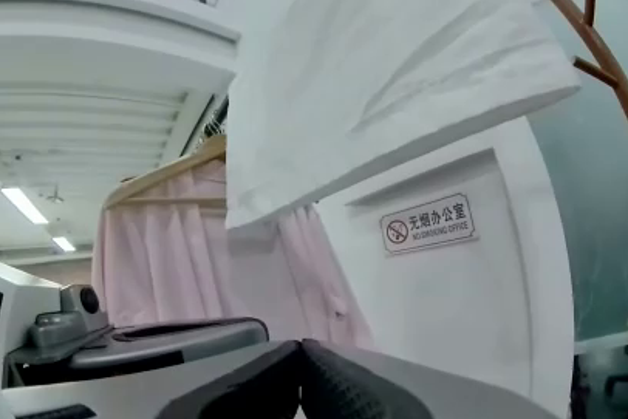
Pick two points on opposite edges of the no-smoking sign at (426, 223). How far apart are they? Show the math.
Real size: about 12.0 cm
Edge pixels: (422, 202), (432, 248)
Apparent size = sqrt((432 - 422)^2 + (248 - 202)^2) = 47 px
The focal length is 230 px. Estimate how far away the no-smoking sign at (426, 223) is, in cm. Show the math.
Distance from the camera = focal length * real size / apparent size = 230 * 12.0 / 47 = 58.7 cm
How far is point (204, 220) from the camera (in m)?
0.403
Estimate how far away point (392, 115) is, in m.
0.164
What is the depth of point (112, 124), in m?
1.657
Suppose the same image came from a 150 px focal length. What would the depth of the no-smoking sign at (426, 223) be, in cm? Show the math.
Distance from the camera = focal length * real size / apparent size = 150 * 12.0 / 47 = 38.3 cm
